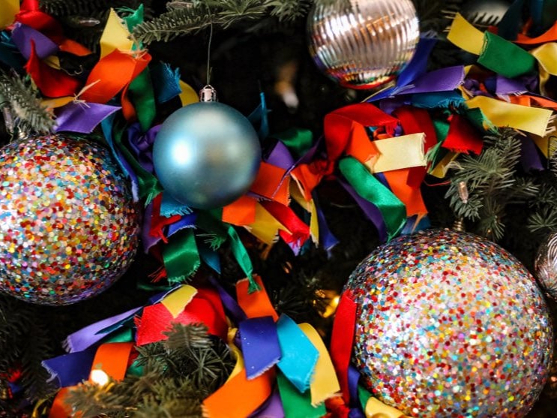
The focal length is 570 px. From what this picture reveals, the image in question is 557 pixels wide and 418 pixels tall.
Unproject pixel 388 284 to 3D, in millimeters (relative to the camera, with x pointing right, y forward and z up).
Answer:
(117, 600, -81)

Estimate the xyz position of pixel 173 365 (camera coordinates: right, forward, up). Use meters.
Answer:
(-0.11, 0.58, -0.16)

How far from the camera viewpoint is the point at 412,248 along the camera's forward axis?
63 cm

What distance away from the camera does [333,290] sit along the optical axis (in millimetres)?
752

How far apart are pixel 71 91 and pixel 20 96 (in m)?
0.09

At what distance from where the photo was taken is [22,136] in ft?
2.06

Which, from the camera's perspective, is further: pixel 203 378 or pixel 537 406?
pixel 537 406

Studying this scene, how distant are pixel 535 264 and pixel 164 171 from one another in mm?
446

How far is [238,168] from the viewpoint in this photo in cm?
56

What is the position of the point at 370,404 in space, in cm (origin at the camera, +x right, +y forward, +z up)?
(10, 60, -21)

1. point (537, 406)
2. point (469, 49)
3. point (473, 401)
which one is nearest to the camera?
point (473, 401)

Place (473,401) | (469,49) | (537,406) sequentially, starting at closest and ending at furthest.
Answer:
(473,401)
(469,49)
(537,406)

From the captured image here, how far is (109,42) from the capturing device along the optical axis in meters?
0.60

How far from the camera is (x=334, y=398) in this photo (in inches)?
23.7

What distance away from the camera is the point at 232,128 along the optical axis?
562 millimetres

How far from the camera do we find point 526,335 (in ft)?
1.88

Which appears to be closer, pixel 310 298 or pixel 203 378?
pixel 203 378

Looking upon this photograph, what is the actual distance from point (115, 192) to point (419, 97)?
0.36 m

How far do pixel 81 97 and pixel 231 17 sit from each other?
0.60ft

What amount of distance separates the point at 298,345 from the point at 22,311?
1.09ft

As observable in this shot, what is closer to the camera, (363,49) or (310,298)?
(363,49)

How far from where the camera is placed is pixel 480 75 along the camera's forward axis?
27.8 inches

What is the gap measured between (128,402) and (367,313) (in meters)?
0.26
